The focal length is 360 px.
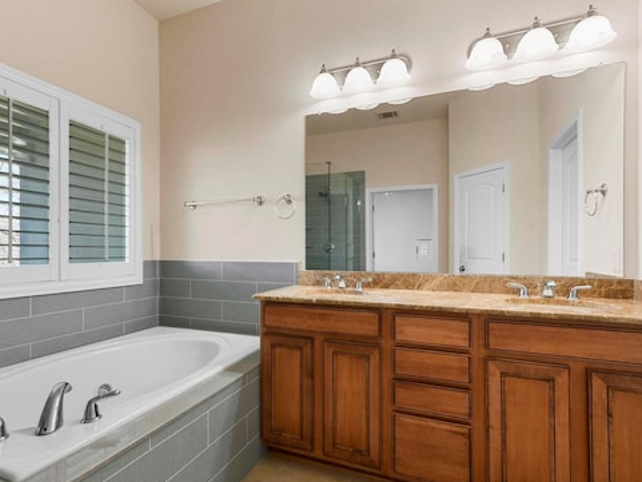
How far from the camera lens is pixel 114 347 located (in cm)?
213

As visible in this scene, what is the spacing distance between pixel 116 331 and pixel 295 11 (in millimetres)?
2427

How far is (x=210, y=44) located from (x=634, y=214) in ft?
9.04

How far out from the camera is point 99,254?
2.25 m

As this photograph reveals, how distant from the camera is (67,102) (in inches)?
81.4

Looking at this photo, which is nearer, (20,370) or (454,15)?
(20,370)

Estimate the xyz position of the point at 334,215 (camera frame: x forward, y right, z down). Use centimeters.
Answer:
(230, 8, -16)

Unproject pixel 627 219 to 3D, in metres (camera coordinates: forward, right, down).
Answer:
(1.76, 1.42, -0.10)

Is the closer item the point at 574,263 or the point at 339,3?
the point at 574,263

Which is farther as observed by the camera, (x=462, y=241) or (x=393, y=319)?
(x=462, y=241)

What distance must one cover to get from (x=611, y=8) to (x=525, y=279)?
1.33 m

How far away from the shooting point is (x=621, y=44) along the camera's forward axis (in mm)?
1797

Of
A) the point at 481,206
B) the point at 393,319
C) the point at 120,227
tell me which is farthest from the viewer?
the point at 120,227

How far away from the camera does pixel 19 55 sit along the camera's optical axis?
185 cm

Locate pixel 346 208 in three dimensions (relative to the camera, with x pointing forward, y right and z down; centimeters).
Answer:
(229, 15, -20)

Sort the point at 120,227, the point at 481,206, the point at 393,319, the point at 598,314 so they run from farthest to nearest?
1. the point at 120,227
2. the point at 481,206
3. the point at 393,319
4. the point at 598,314

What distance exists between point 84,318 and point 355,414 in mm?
1717

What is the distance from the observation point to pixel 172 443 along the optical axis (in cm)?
127

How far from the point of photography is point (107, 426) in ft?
3.71

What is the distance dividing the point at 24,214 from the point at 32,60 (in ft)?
2.75

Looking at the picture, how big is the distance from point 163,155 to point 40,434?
212 cm

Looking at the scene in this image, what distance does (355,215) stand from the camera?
2260mm

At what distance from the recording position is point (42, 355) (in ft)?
6.25
